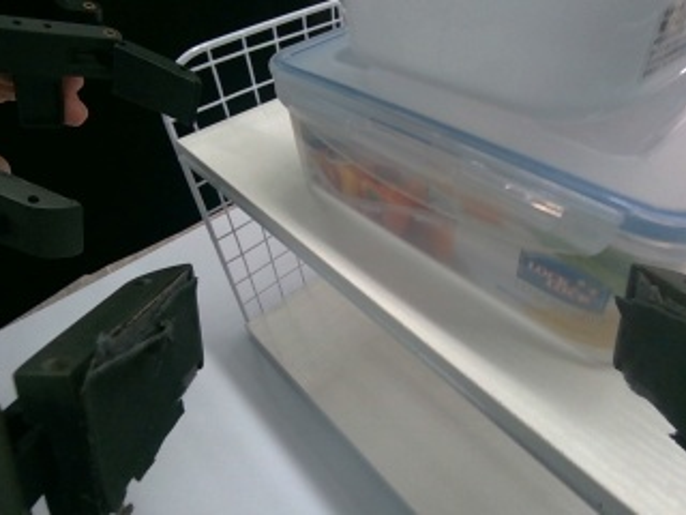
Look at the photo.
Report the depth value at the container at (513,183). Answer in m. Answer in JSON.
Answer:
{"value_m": 0.132}
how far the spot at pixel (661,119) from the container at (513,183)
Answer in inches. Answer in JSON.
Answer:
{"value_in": 2.2}
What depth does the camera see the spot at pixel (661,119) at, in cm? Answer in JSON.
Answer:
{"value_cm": 14.0}
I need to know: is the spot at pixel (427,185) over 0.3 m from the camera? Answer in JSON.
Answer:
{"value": false}
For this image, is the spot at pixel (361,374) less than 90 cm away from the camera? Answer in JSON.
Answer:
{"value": true}
